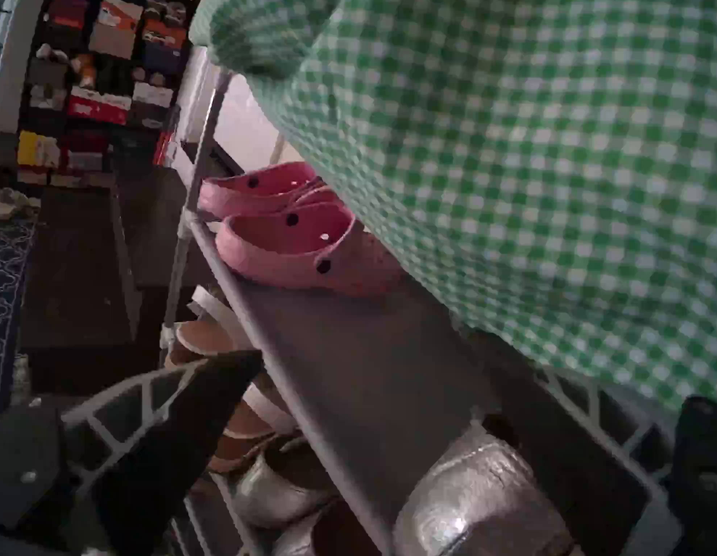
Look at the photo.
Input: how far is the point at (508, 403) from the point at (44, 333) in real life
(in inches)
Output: 42.9 inches.
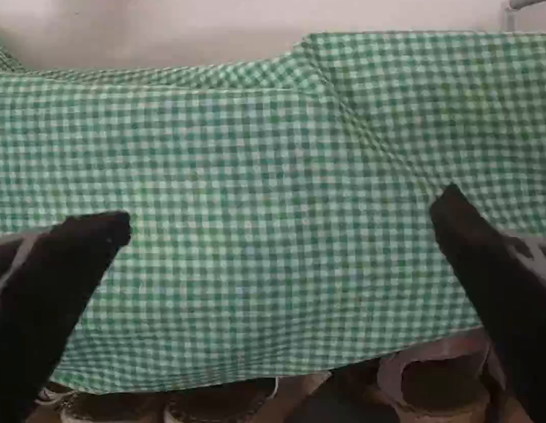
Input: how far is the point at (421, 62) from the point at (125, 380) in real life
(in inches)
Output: 8.8 inches.
